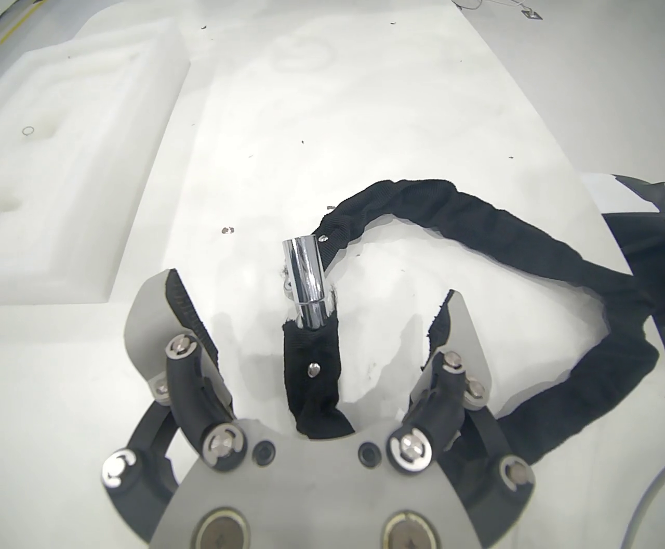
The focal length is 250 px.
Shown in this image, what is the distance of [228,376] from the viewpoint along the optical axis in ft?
0.466

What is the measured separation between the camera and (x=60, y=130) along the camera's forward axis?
196 millimetres

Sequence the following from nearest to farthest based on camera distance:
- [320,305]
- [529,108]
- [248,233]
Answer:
[320,305] < [248,233] < [529,108]

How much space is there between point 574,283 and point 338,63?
0.302 meters

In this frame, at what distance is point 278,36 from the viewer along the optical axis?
0.296 meters

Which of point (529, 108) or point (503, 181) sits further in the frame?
point (529, 108)

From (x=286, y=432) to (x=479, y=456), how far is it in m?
0.094

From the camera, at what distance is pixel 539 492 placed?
4.40 inches

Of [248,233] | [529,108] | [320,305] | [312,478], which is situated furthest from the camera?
[529,108]

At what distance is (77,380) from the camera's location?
0.468 feet

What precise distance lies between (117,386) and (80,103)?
0.848ft

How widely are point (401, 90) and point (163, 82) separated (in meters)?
0.237

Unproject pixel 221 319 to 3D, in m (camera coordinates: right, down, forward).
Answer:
(-0.061, 0.026, 0.156)

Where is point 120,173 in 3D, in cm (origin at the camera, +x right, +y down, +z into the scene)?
(-14.9, -7.9, 18.0)

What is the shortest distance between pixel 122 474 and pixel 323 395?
0.082 meters

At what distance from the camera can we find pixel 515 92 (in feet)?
0.779

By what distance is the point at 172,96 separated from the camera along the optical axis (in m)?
0.246

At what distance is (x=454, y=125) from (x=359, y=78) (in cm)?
11.2

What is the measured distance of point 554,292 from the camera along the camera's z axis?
152 millimetres

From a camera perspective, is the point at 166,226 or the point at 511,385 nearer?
the point at 511,385

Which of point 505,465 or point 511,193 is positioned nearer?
point 505,465

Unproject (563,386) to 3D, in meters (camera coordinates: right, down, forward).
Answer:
(0.131, 0.057, 0.123)

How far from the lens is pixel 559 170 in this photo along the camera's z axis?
194mm
